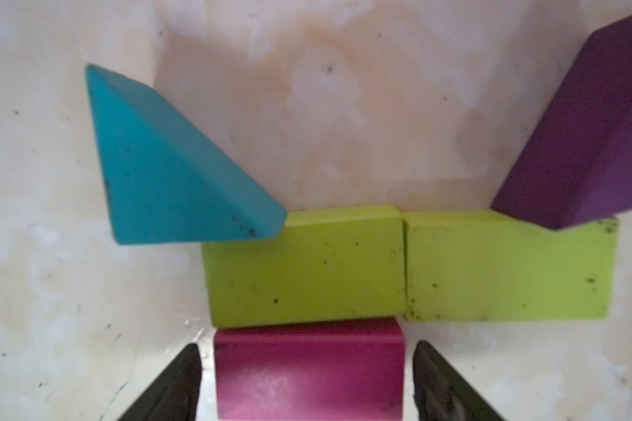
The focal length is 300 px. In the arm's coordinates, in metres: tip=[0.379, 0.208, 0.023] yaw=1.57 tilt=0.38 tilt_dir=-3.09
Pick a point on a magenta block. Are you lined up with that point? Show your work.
Magenta block: at (308, 371)
Going straight down, the gripper lands at: (305, 364)
Error right in the picture ≈ 0.001 m
Error up in the picture ≈ 0.000 m
Picture right, in the arm's axes = (cos(yaw), sin(yaw)) = (cos(1.57), sin(1.57)) = (0.001, 1.000)
Picture up, in the arm's axes = (-sin(yaw), cos(yaw)) = (-1.000, 0.001)
Move = error right × picture right + error up × picture up = 0.001 × (0.001, 1.000) + 0.000 × (-1.000, 0.001) = (0.000, 0.001) m
Target = tip + move = (0.379, 0.208) + (0.000, 0.001) = (0.379, 0.209) m
Distance to move = √(0.000² + 0.001²) = 0.001 m
Lined up (within 0.02 m)? 0.001 < 0.02, so yes
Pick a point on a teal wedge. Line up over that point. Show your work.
Teal wedge: at (161, 174)
Going straight down, the gripper lands at: (305, 364)
Error right in the picture ≈ -0.034 m
Error up in the picture ≈ 0.058 m
Picture right, in the arm's axes = (cos(yaw), sin(yaw)) = (cos(1.57), sin(1.57)) = (0.001, 1.000)
Picture up, in the arm's axes = (-sin(yaw), cos(yaw)) = (-1.000, 0.001)
Move = error right × picture right + error up × picture up = -0.034 × (0.001, 1.000) + 0.058 × (-1.000, 0.001) = (-0.058, -0.034) m
Target = tip + move = (0.379, 0.208) + (-0.058, -0.034) = (0.321, 0.174) m
Distance to move = √((-0.058)² + (-0.034)²) = 0.067 m
Lined up to begin with (within 0.02 m)? 0.067 ≥ 0.02, so no
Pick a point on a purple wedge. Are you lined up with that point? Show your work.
Purple wedge: at (629, 127)
Going straight down, the gripper lands at: (305, 364)
Error right in the picture ≈ 0.075 m
Error up in the picture ≈ 0.068 m
Picture right, in the arm's axes = (cos(yaw), sin(yaw)) = (cos(1.57), sin(1.57)) = (0.001, 1.000)
Picture up, in the arm's axes = (-sin(yaw), cos(yaw)) = (-1.000, 0.001)
Move = error right × picture right + error up × picture up = 0.075 × (0.001, 1.000) + 0.068 × (-1.000, 0.001) = (-0.068, 0.075) m
Target = tip + move = (0.379, 0.208) + (-0.068, 0.075) = (0.311, 0.283) m
Distance to move = √((-0.068)² + 0.075²) = 0.101 m
Lined up (within 0.02 m)? 0.101 ≥ 0.02, so no
